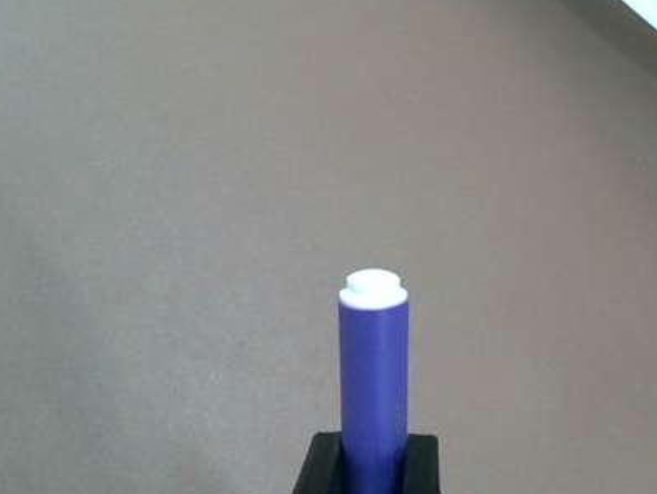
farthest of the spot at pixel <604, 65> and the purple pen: The spot at pixel <604, 65>.
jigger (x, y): Not visible.
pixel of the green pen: No green pen in view.
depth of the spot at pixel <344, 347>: 142 millimeters.
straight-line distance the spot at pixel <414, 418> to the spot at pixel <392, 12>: 258 millimeters.
